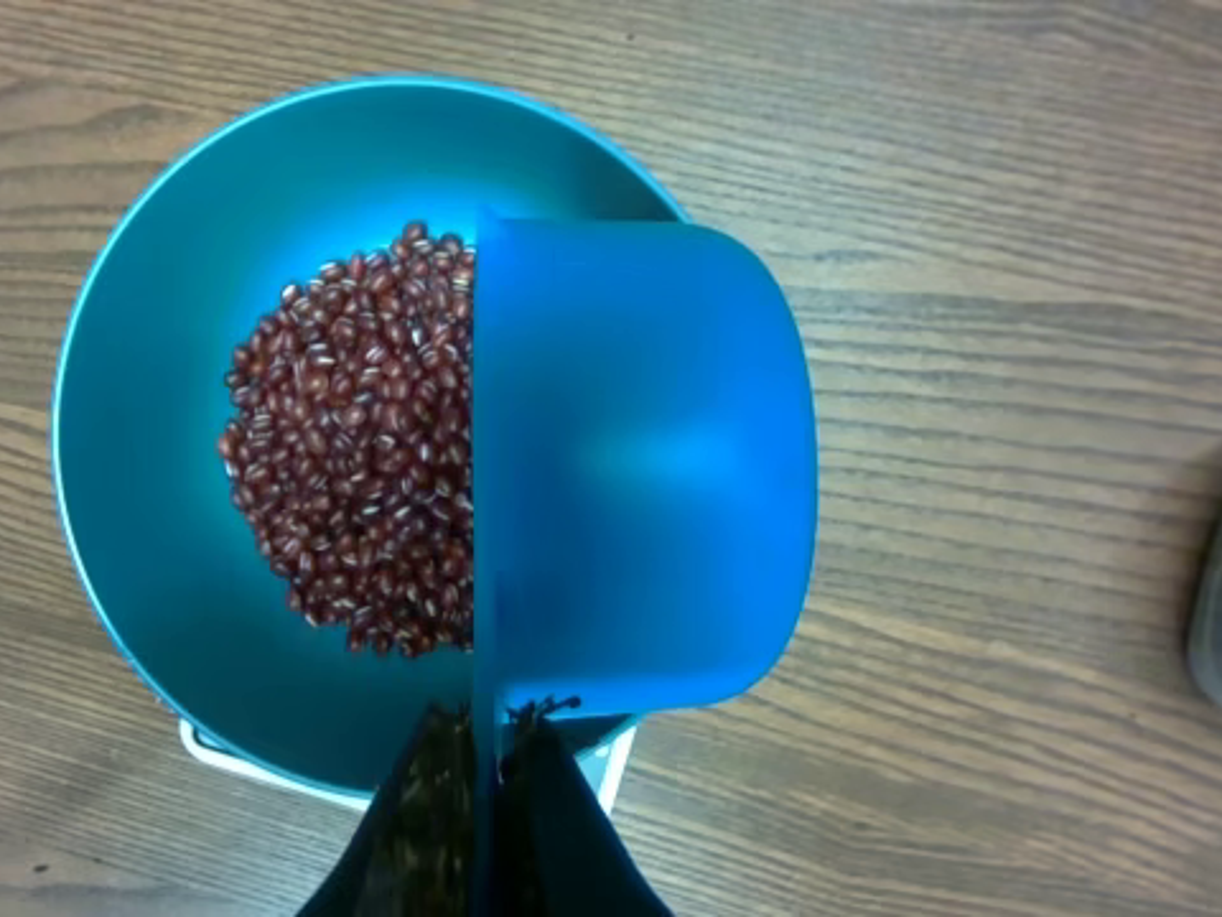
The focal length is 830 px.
how wide is the small blue scoop at column 642, row 368, more than 0.02 m? True or false? true
camera to the small blue scoop at column 642, row 368 distance pls
A rough figure will do. 0.09 m
How far is the small blue scoop at column 642, row 368 from the bowl at column 370, row 154? A rough figure will do. 0.15 m
